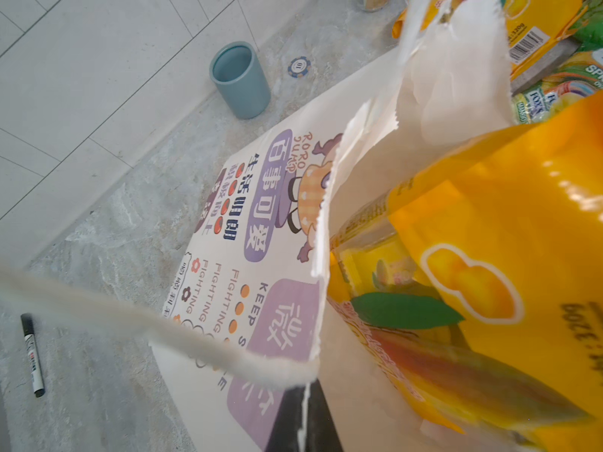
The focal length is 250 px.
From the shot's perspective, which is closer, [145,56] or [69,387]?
[69,387]

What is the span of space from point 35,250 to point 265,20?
0.615 metres

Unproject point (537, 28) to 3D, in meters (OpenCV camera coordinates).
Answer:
(0.282, -0.220, 0.313)

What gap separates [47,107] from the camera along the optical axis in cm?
40.9

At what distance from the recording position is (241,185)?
0.623 feet

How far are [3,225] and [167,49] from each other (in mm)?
426

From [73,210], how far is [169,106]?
0.267m

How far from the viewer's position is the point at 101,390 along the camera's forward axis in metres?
0.356

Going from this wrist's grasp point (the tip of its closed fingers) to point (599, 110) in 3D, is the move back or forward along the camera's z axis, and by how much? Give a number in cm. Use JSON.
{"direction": "back", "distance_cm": 3.1}

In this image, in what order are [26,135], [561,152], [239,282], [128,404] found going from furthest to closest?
[26,135] → [128,404] → [239,282] → [561,152]

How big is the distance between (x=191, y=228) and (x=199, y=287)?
26.2cm

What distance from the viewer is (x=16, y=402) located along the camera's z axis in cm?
38.7

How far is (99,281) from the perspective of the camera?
0.420m

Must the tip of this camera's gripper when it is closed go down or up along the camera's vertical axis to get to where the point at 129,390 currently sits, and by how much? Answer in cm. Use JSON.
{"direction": "down", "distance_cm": 16.1}

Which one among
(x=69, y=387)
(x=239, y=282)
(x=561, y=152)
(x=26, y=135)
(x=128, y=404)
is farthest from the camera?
(x=26, y=135)

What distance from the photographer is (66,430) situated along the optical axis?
1.149 feet

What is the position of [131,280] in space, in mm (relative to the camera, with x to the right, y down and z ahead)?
(-273, 83, 403)

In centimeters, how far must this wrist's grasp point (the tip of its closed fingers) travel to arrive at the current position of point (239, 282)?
5.9

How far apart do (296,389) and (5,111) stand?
0.576 meters

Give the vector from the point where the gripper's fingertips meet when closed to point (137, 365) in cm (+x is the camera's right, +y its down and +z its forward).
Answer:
(-23.4, 13.2, 26.2)

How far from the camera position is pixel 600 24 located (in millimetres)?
300

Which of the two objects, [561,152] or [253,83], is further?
[253,83]

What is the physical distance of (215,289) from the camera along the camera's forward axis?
0.501ft

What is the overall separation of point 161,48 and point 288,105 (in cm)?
23.5

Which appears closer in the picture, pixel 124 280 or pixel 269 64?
pixel 124 280

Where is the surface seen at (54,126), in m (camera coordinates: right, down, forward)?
(-0.412, -0.155, 0.428)

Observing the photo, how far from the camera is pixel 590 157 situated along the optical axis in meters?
0.064
